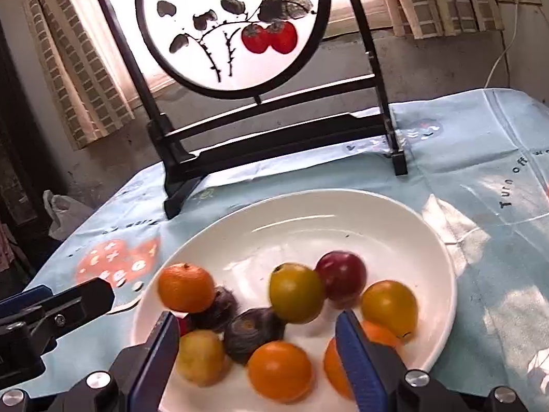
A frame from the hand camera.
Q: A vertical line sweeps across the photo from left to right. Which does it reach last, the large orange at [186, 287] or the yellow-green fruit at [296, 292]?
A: The yellow-green fruit
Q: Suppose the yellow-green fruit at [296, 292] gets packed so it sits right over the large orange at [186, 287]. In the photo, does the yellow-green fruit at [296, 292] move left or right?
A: Left
